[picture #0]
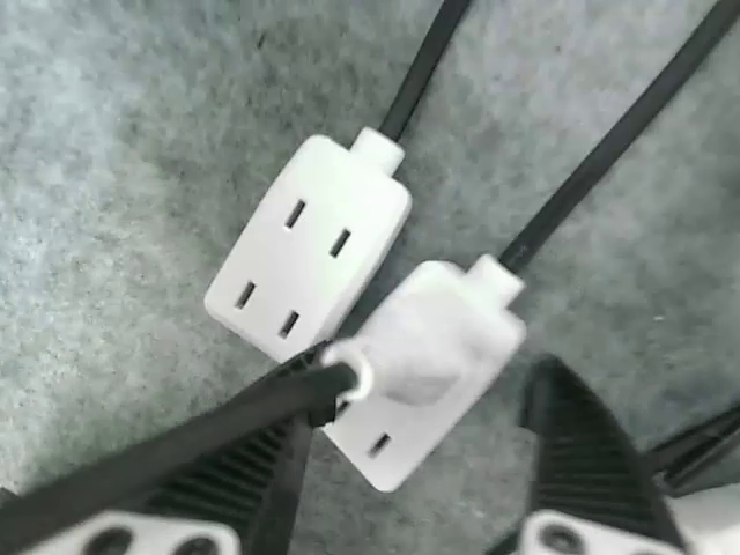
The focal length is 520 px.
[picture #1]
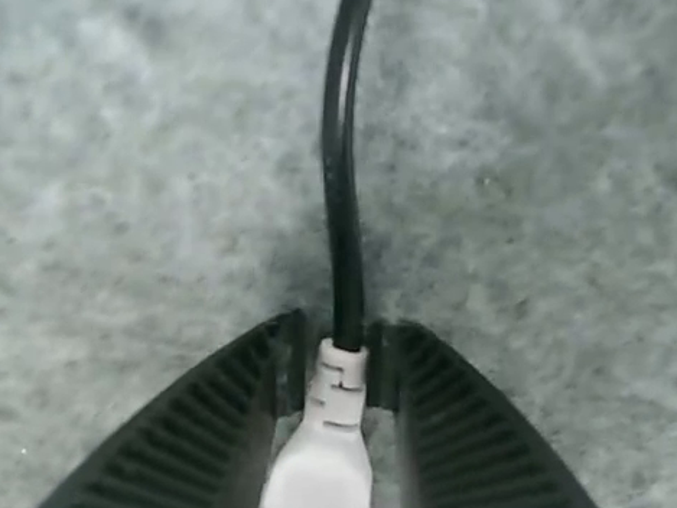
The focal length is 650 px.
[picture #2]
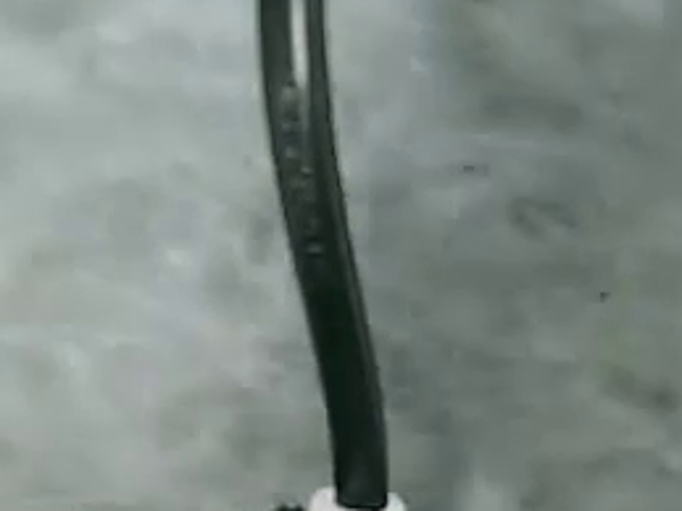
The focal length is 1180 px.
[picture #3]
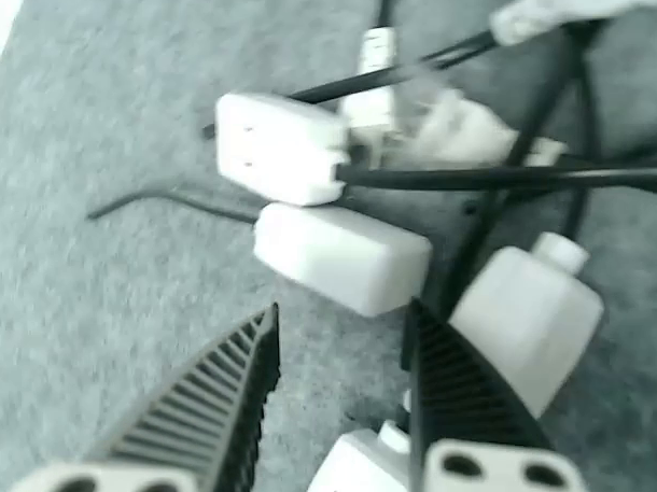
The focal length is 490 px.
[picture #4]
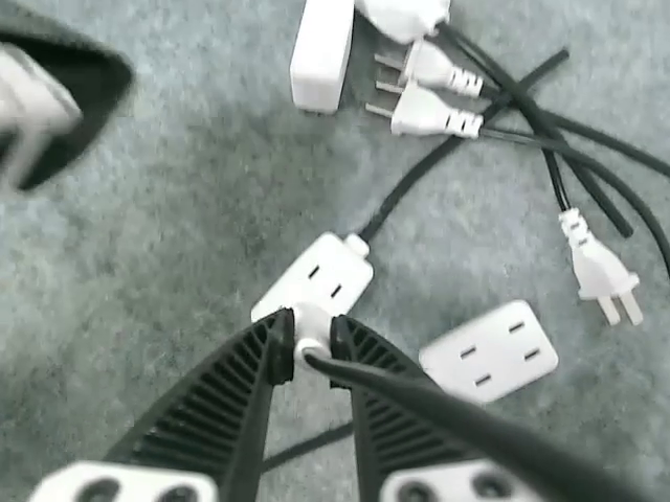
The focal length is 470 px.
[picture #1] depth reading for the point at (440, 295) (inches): 4.7
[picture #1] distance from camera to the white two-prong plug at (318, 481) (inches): 4.8
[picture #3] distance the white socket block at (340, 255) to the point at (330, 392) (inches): 2.1
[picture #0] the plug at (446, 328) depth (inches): 4.4
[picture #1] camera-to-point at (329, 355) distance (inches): 4.5
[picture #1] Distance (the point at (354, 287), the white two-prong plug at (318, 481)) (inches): 1.5
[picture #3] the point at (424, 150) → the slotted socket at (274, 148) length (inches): 1.9
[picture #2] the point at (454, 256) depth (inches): 5.1
